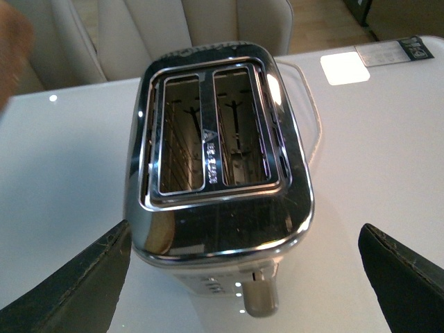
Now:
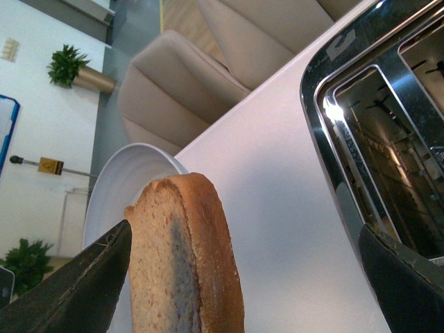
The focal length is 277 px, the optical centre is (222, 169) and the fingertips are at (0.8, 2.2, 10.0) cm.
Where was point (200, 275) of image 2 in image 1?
out of view
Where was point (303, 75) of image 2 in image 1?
[152, 63]
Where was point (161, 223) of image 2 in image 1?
out of view
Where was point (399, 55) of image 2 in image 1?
[213, 78]
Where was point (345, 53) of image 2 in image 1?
[185, 60]
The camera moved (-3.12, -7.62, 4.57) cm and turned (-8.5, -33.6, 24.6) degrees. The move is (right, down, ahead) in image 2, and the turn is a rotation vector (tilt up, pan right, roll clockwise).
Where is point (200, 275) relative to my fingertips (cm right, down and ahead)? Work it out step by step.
Same point in image 1: out of view, so can't triangulate
Depth ≈ 9.6 cm
Right of the camera = (x − centre x) × depth / focal length = (200 − 222) × 9.6 / 277 = -0.8 cm
Down from the camera = (y − centre y) × depth / focal length = (275 − 169) × 9.6 / 277 = 3.7 cm
Offset = (right, down, depth) − fingertips = (-0.8, 3.7, 9.6) − (0.8, 2.2, 10.0) = (-1.6, 1.5, -0.4) cm
Would closing now pinch that exact spot? maybe
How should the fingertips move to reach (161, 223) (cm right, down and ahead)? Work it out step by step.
Same point in image 1: out of view, so can't triangulate
Depth ≈ 13.9 cm
Right of the camera = (x − centre x) × depth / focal length = (161 − 222) × 13.9 / 277 = -3.1 cm
Down from the camera = (y − centre y) × depth / focal length = (223 − 169) × 13.9 / 277 = 2.7 cm
Offset = (right, down, depth) − fingertips = (-3.1, 2.7, 13.9) − (0.8, 2.2, 10.0) = (-3.9, 0.5, 3.9) cm
Would closing now pinch that exact spot? no
